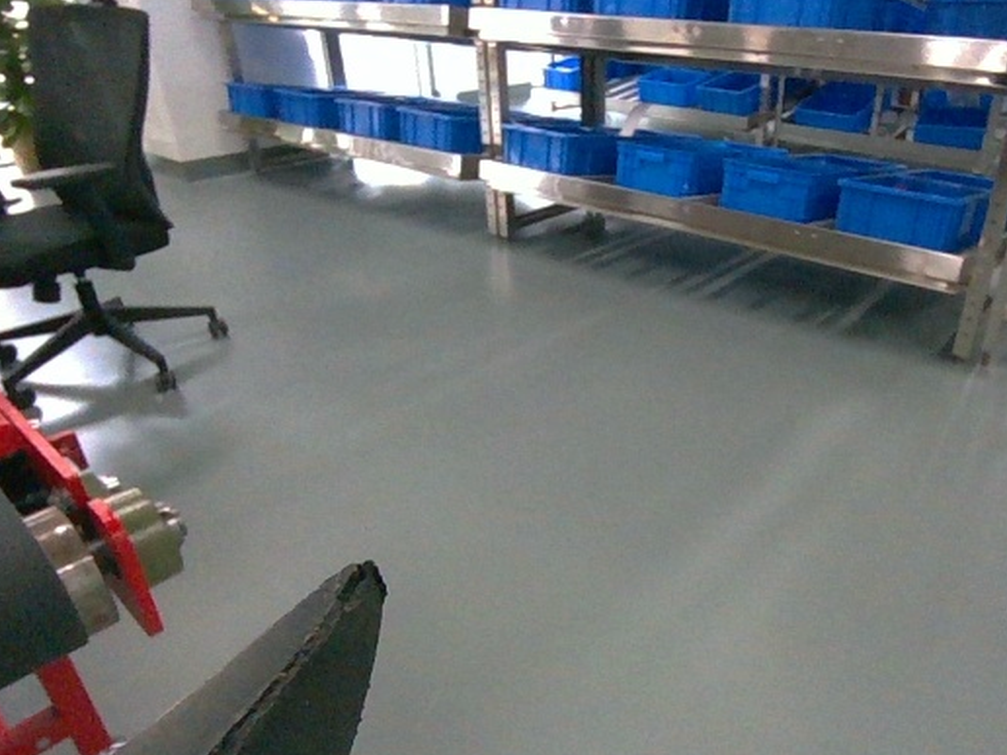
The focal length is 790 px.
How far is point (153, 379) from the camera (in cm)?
224.8
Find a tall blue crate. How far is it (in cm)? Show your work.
Position in the image: (902, 207)
Edges: (841, 196), (975, 223)
Span in pixels = √((975 − 841)² + (223 − 196)²) = 137 px
Physical span ≈ 38.8 cm
Distance = focal length × physical span ÷ span in pixels = 790 × 38.8 ÷ 137 = 223.7 cm
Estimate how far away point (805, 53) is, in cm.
219.4
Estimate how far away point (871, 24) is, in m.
2.394
